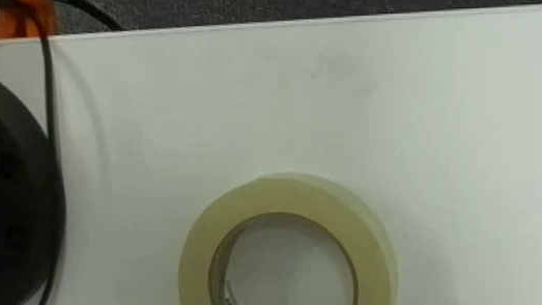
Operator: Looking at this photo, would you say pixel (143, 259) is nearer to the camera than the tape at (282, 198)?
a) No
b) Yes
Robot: a) No
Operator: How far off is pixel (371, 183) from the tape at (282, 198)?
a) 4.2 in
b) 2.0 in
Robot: b) 2.0 in
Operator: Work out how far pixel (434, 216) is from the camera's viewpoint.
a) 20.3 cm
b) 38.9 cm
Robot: b) 38.9 cm
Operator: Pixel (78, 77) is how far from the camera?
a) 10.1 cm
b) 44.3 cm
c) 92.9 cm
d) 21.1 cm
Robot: b) 44.3 cm
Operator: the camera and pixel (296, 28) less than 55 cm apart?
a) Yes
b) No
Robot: a) Yes
